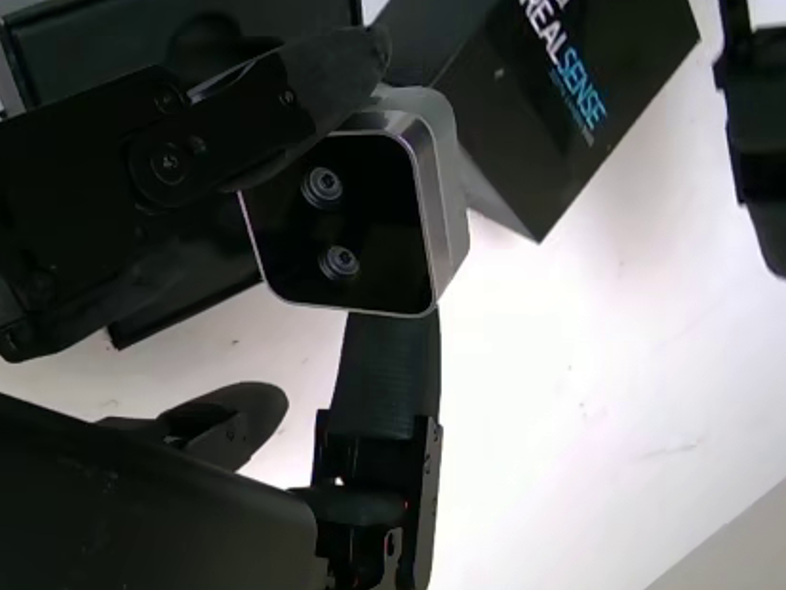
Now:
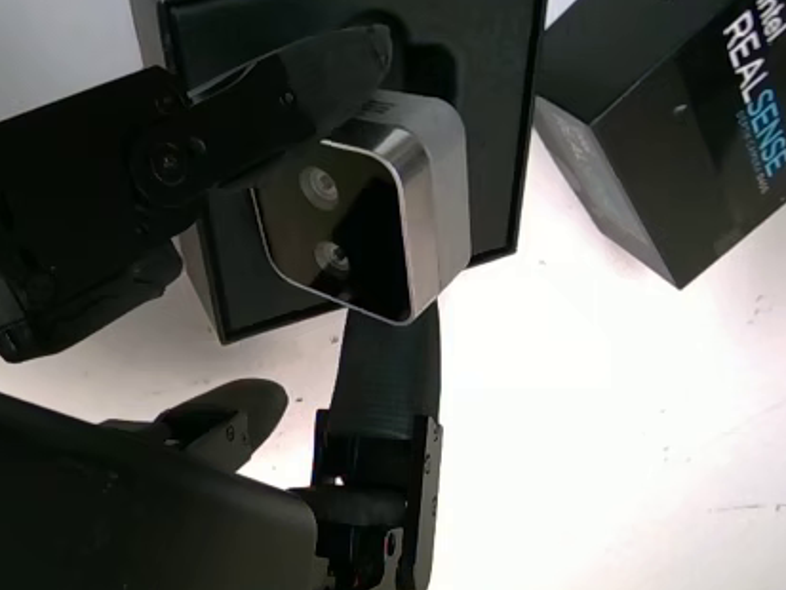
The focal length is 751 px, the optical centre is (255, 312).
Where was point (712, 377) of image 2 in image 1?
[595, 328]
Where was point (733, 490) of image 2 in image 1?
[640, 435]
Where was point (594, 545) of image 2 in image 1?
[526, 511]
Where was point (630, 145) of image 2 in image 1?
[463, 111]
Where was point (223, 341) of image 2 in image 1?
[117, 345]
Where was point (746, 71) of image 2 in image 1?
[548, 34]
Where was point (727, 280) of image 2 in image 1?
[586, 234]
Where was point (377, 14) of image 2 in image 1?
[211, 15]
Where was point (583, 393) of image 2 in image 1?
[481, 360]
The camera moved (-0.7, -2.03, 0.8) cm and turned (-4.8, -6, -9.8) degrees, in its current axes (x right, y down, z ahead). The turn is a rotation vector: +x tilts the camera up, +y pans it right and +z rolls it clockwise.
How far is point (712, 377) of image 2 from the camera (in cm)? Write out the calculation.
In image 1: (595, 328)
Lens distortion: small
With the camera's turn undone = (595, 328) rotated by (4.8, 6, 9.8) degrees = (691, 332)
Parallax in y = 332 − 377 = -45 px
Pixels from centre = 332 − 312 = 20 px
Depth = (focal length × move down − pixels from centre × move ahead) / parallax = (751 × (-2.03) − 20 × 0.8) / (-45) = (-1524.53 − 16) / (-45) = -1540.53 / (-45) = 34.2 cm
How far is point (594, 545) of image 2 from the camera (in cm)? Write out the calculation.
In image 1: (526, 511)
Lens distortion: small
With the camera's turn undone = (526, 511) rotated by (4.8, 6, 9.8) degrees = (577, 503)
Parallax in y = 503 − 545 = -42 px
Pixels from centre = 503 − 312 = 191 px
Depth = (focal length × move down − pixels from centre × move ahead) / parallax = (751 × (-2.03) − 191 × 0.8) / (-42) = (-1524.53 − 152.8) / (-42) = -1677.33 / (-42) = 39.9 cm
